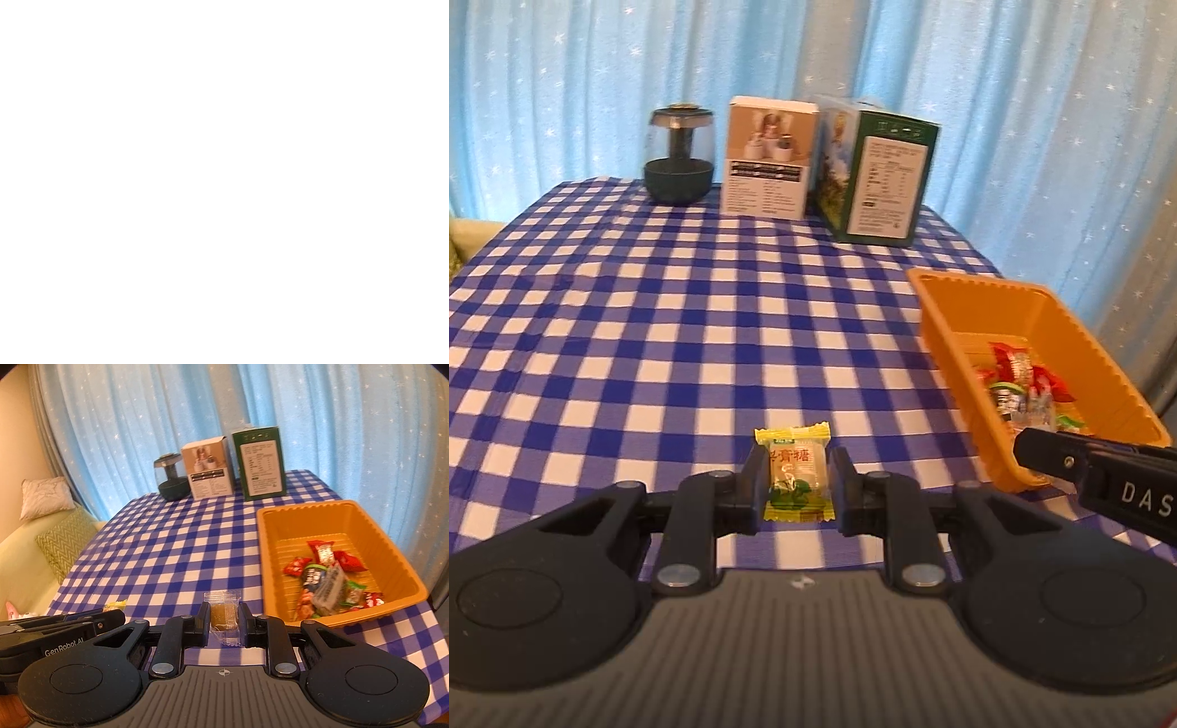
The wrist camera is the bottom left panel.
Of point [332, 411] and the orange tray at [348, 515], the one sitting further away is point [332, 411].
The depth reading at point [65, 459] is 42.8 inches.
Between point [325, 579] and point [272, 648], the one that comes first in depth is point [272, 648].
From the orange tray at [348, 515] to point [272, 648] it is 16.0 inches.
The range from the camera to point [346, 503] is 14.5 inches.
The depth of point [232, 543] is 17.6 inches.
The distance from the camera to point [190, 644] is 3.5 inches.
